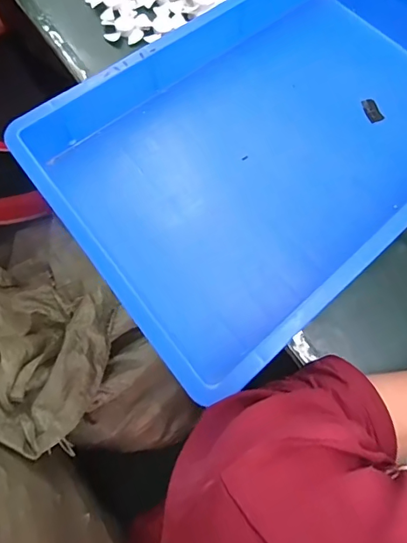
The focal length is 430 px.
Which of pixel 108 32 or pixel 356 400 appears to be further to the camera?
pixel 108 32

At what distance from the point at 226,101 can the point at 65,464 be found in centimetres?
74.9

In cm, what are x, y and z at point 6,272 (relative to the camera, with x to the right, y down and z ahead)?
(-45.9, -0.8, 104.5)

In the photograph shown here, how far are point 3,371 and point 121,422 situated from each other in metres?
0.253

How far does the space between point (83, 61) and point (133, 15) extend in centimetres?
10.7

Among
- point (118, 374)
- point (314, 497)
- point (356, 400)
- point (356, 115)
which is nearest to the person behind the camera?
point (314, 497)

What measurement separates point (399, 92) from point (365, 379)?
0.391 meters

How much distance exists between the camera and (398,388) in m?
0.410

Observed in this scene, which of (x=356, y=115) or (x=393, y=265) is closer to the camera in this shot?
(x=393, y=265)

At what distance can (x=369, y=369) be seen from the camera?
1.580 ft

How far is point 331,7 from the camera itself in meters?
0.582

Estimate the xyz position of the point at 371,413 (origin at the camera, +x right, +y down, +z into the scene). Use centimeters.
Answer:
(14.9, 11.9, 40.9)

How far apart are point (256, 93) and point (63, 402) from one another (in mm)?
645

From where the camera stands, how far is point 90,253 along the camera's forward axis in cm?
43.3

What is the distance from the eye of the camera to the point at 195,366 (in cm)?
46.2

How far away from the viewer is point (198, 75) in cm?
56.0

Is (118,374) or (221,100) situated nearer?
(221,100)

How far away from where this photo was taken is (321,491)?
0.732ft

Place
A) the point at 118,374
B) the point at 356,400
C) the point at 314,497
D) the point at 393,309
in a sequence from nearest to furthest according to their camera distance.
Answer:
the point at 314,497 < the point at 356,400 < the point at 393,309 < the point at 118,374

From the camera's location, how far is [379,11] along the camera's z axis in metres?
0.569

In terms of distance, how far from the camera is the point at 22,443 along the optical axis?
2.692ft

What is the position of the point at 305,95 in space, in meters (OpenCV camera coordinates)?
(0.144, -0.250, 0.566)

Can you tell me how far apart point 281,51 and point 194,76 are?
0.136 m
